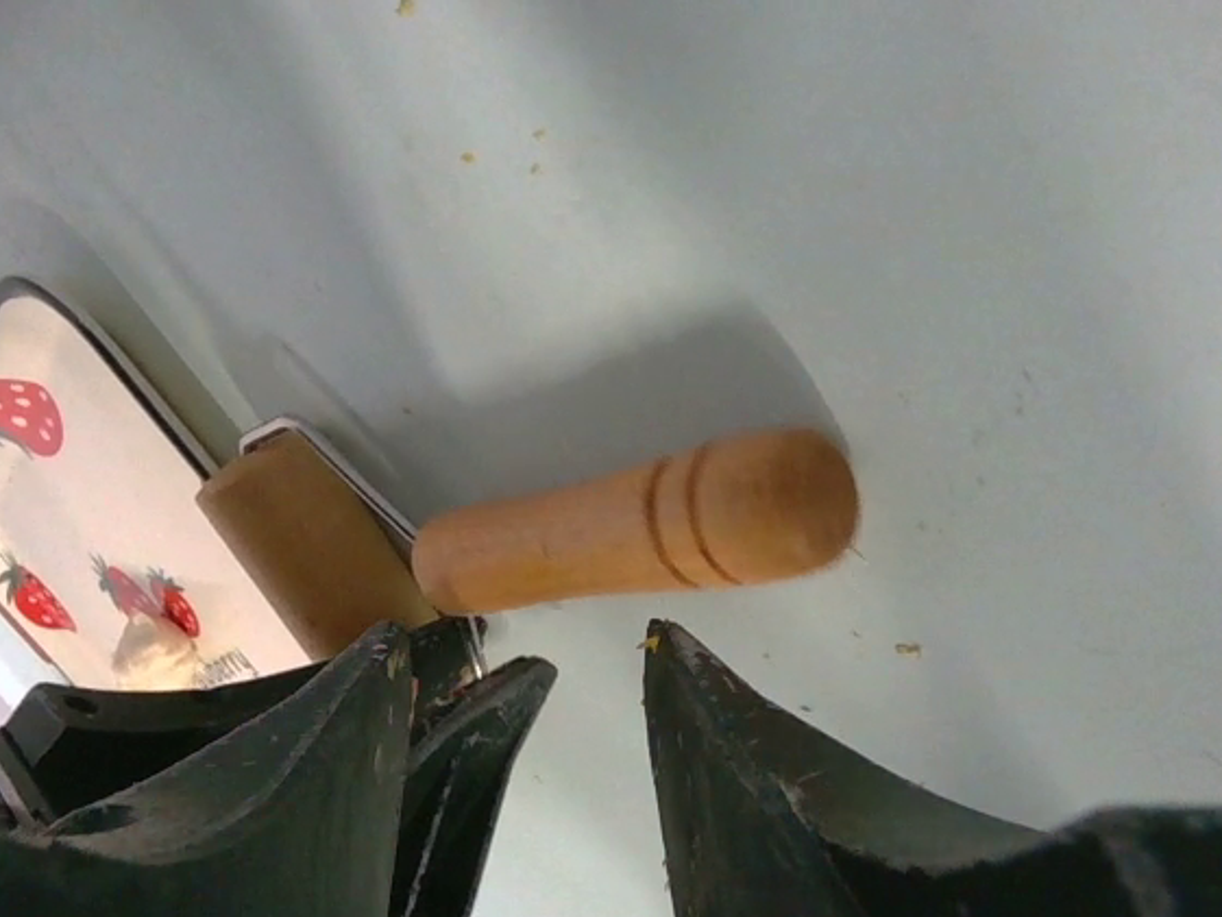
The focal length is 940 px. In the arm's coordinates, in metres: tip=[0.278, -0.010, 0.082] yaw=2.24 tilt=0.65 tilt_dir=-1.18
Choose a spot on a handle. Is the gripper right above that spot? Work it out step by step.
Handle: at (730, 512)
Where the gripper would land: (687, 473)
Offset right in the image ≈ 0.011 m
Offset up in the image ≈ -0.001 m
Image right, in the arm's axes = (cos(yaw), sin(yaw)) = (cos(2.24), sin(2.24)) = (-0.620, 0.784)
Image up, in the arm's axes = (-sin(yaw), cos(yaw)) = (-0.784, -0.620)
Move = offset right × image right + offset up × image up = 0.011 × (-0.620, 0.784) + (-0.001) × (-0.784, -0.620) = (-0.006, 0.009) m
Goal = tip + move = (0.278, -0.010) + (-0.006, 0.009) = (0.272, -0.001) m
Distance to move = √((-0.006)² + 0.009²) = 0.011 m
Lined up (within 0.02 m)? 0.011 < 0.02, so yes
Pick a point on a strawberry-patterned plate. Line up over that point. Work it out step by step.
Strawberry-patterned plate: at (83, 539)
Where the gripper would land: (687, 473)
Offset right in the image ≈ -0.318 m
Offset up in the image ≈ -0.194 m
Image right, in the arm's axes = (cos(yaw), sin(yaw)) = (cos(2.24), sin(2.24)) = (-0.620, 0.784)
Image up, in the arm's axes = (-sin(yaw), cos(yaw)) = (-0.784, -0.620)
Move = offset right × image right + offset up × image up = -0.318 × (-0.620, 0.784) + (-0.194) × (-0.784, -0.620) = (0.349, -0.129) m
Goal = tip + move = (0.278, -0.010) + (0.349, -0.129) = (0.627, -0.139) m
Distance to move = √(0.349² + (-0.129)²) = 0.372 m
Lined up to begin with (within 0.02 m)? 0.372 ≥ 0.02, so no
